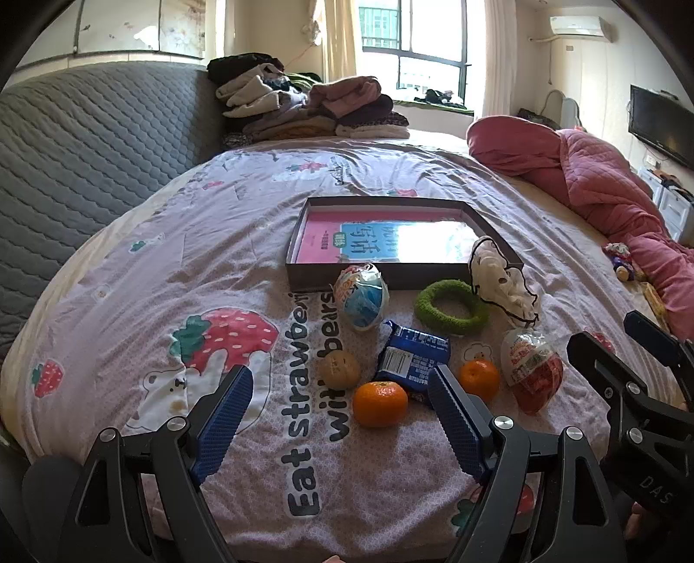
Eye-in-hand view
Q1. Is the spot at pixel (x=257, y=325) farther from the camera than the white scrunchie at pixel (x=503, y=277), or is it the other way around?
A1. I'd go with the spot at pixel (x=257, y=325).

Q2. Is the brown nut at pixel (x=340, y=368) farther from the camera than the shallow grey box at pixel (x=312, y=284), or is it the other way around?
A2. I'd go with the shallow grey box.

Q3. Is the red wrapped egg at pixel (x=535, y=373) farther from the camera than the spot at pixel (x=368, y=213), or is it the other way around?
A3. I'd go with the spot at pixel (x=368, y=213).

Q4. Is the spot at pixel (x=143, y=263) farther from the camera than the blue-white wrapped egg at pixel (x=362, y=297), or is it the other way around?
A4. I'd go with the spot at pixel (x=143, y=263).

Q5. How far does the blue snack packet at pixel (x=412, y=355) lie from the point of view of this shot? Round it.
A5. 0.21 meters or so.

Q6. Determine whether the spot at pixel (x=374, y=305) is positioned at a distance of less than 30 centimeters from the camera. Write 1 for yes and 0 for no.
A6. 1

